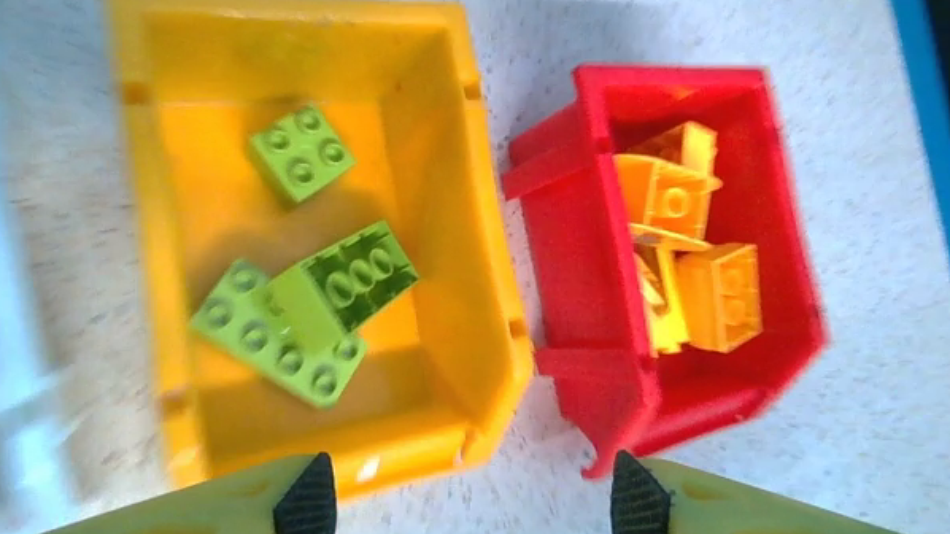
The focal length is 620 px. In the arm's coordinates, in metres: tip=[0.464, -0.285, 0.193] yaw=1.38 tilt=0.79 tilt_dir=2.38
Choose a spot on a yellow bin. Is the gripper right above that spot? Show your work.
Yellow bin: pixel (434, 119)
Where the gripper would land: (265, 412)
Offset right in the picture: about 0.048 m
Offset up in the picture: about 0.114 m
Picture right, in the arm's axes = (cos(yaw), sin(yaw)) = (cos(1.38), sin(1.38)) = (0.190, 0.982)
Picture up, in the arm's axes = (-sin(yaw), cos(yaw)) = (-0.982, 0.190)
Move = offset right * picture right + offset up * picture up = 0.048 * (0.190, 0.982) + 0.114 * (-0.982, 0.190) = (-0.103, 0.069) m
Target = tip + move = (0.464, -0.285) + (-0.103, 0.069) = (0.361, -0.216) m
Distance to move = sqrt((-0.103)^2 + 0.069^2) = 0.124 m
Lined up (within 0.02 m)? 0.124 >= 0.02, so no
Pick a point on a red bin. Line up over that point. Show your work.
Red bin: pixel (593, 293)
Where the gripper would land: (265, 412)
Offset right in the picture: about 0.127 m
Offset up in the picture: about 0.051 m
Picture right, in the arm's axes = (cos(yaw), sin(yaw)) = (cos(1.38), sin(1.38)) = (0.190, 0.982)
Picture up, in the arm's axes = (-sin(yaw), cos(yaw)) = (-0.982, 0.190)
Move = offset right * picture right + offset up * picture up = 0.127 * (0.190, 0.982) + 0.051 * (-0.982, 0.190) = (-0.026, 0.134) m
Target = tip + move = (0.464, -0.285) + (-0.026, 0.134) = (0.438, -0.151) m
Distance to move = sqrt((-0.026)^2 + 0.134^2) = 0.136 m
Already lined up (within 0.02 m)? 0.136 >= 0.02, so no
